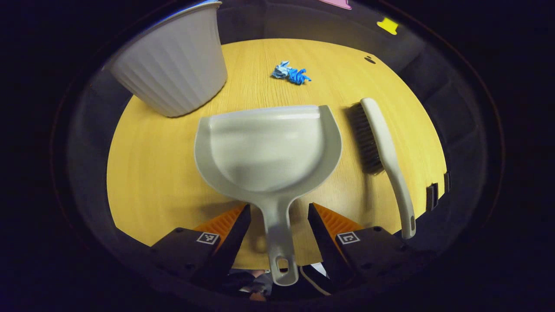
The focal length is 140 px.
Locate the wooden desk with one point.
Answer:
(147, 173)

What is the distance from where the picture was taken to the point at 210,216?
0.569 feet

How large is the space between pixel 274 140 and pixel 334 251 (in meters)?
0.163

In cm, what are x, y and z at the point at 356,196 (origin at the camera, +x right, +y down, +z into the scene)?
(12.1, 6.5, 17.9)

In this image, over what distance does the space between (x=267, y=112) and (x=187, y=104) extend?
0.485 ft

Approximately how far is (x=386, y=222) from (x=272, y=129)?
0.887 feet

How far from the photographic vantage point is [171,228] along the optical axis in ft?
0.541

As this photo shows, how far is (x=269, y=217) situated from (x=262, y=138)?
118 mm

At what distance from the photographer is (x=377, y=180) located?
7.23 inches

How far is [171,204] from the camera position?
176 mm

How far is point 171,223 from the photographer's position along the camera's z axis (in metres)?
0.167

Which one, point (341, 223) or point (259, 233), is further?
point (259, 233)

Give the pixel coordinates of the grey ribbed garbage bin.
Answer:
(171,65)

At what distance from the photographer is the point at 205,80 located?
0.553ft

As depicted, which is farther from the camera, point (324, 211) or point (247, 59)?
point (247, 59)

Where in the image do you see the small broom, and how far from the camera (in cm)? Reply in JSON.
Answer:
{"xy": [381, 147], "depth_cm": 14.8}

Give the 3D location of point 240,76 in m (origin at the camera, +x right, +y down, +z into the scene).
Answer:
(-0.077, -0.197, 0.238)

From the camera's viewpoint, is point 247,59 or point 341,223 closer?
point 341,223

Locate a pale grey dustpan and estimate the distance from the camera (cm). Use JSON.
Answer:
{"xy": [268, 147], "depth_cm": 18.7}

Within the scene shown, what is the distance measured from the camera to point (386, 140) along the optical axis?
148 millimetres

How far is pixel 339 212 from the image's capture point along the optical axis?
6.86 inches
